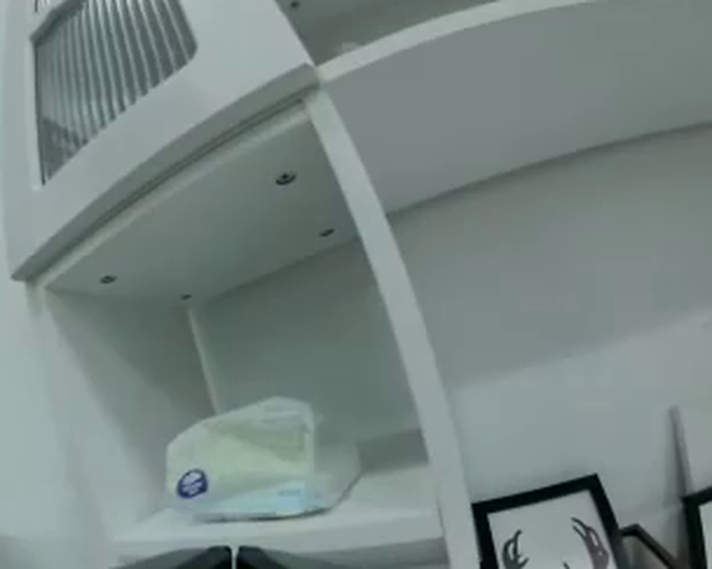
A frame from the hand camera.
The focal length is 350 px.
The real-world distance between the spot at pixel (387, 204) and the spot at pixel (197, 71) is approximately 25 centimetres.
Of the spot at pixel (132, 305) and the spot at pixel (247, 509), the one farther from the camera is the spot at pixel (132, 305).
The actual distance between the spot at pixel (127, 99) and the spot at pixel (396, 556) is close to 55 centimetres.
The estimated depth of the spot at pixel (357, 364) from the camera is 41 centimetres.
